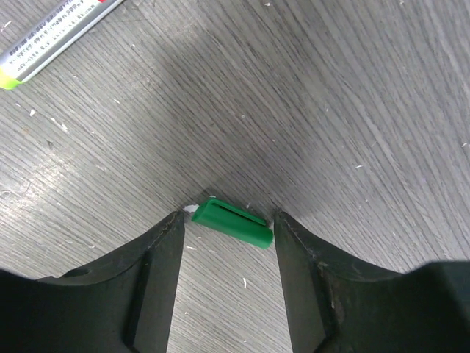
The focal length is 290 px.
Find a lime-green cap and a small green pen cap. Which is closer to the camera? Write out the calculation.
Lime-green cap: at (12, 82), depth ≈ 10.4 cm
Small green pen cap: at (216, 215), depth ≈ 13.9 cm
Depths: 10.4 < 13.9
Closer: lime-green cap
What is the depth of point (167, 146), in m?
0.128
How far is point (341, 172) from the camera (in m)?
0.136
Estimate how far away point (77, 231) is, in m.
0.156
